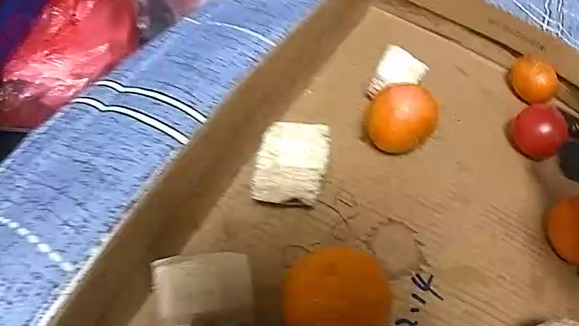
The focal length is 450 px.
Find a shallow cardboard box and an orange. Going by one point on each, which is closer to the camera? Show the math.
Shallow cardboard box: at (337, 20), depth ≈ 23.5 cm
Orange: at (334, 300), depth ≈ 13.2 cm
Comparison: 13.2 < 23.5
Closer: orange
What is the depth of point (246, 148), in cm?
18.8
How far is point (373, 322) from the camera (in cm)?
13.4
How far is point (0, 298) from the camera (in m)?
0.131
